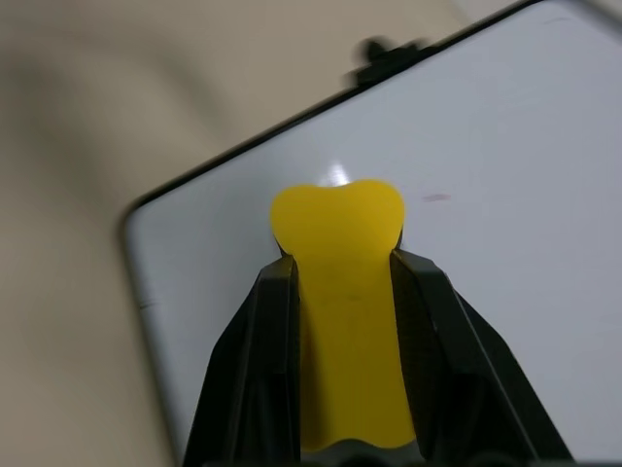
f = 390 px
When the spot at (468, 188) and the spot at (375, 269) are compared by camera distance, the farther is the spot at (468, 188).
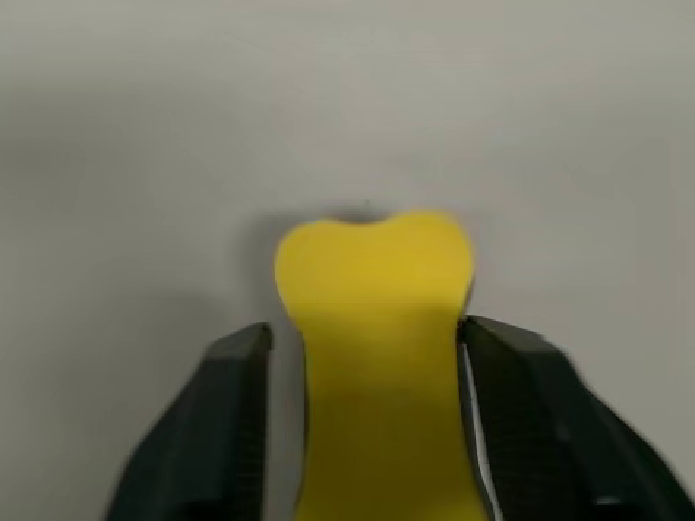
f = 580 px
When the spot at (558, 395) and the eraser near (387, 394) are compared by camera distance, the farther is the eraser near (387, 394).
